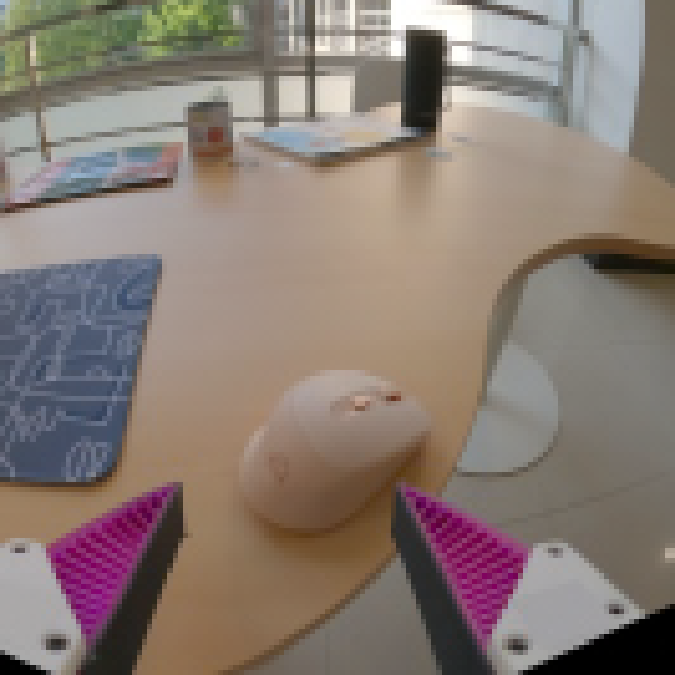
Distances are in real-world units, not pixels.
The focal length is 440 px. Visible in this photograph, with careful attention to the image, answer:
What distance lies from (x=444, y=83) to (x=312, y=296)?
66.0cm

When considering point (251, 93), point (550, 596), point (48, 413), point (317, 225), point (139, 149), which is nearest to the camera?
point (550, 596)

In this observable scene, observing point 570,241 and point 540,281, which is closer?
point 570,241

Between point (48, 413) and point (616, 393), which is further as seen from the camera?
point (616, 393)

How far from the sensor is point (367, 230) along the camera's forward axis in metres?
0.455

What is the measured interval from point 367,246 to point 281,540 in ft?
0.986

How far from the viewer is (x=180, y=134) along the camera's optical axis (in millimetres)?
1849

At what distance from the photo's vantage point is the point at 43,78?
58.91 inches

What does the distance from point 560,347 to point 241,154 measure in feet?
4.601

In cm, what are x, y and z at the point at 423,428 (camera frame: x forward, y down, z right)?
(25.3, 5.3, 5.1)

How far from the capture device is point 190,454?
0.796ft

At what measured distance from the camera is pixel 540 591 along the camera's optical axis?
3.29 inches

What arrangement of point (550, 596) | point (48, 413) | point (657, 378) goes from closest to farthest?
point (550, 596) < point (48, 413) < point (657, 378)

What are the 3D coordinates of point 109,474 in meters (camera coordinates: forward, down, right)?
(0.224, 0.081, -0.130)

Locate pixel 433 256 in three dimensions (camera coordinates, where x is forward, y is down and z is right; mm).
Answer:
(423, -78, 95)

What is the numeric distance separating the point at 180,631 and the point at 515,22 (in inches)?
97.96

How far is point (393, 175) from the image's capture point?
1.938ft

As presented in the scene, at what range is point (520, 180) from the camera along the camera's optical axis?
62.8cm

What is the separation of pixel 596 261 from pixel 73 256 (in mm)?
2374

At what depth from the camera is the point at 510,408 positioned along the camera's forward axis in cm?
130.3

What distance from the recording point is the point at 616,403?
4.428ft

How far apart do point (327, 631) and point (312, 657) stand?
7.0cm

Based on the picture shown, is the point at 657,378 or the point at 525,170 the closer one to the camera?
the point at 525,170
